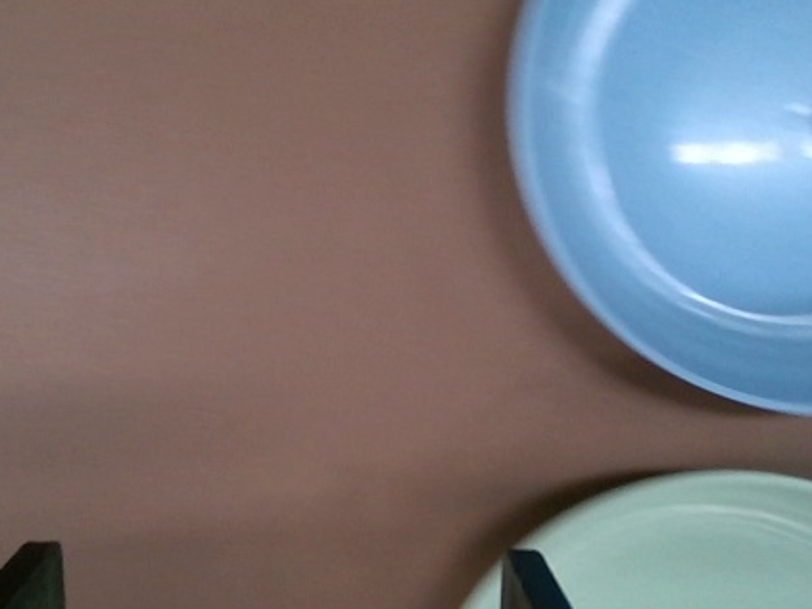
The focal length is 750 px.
Question: Give the lateral move that would center the gripper on the pale green round plate near (x=757, y=577). Give it in centimetres. No need to be exact.
Answer: right 16 centimetres

Question: Do you need to move left to be aligned with the blue plate near (x=722, y=93)? Return a boolean.
Answer: false

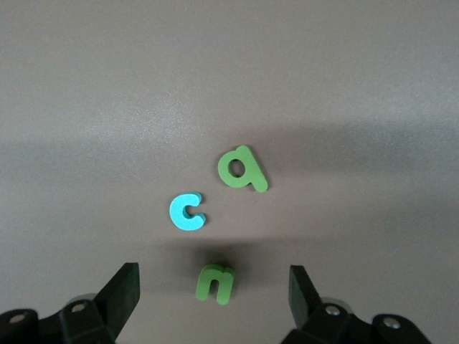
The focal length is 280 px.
Question: Do you need to move left to be aligned with the green letter near (x=252, y=175)? Return a boolean.
Answer: false

